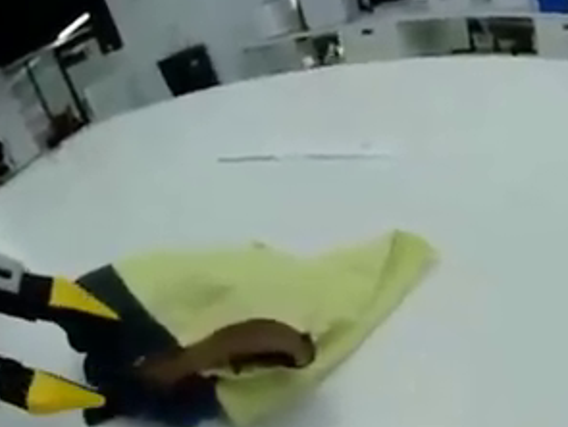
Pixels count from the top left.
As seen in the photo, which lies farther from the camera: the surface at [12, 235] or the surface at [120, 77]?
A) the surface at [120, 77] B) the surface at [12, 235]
A) the surface at [120, 77]
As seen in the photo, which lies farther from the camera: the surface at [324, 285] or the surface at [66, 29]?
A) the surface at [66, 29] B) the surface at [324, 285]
A) the surface at [66, 29]
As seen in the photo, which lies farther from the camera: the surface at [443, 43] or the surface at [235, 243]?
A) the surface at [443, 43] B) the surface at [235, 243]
A) the surface at [443, 43]
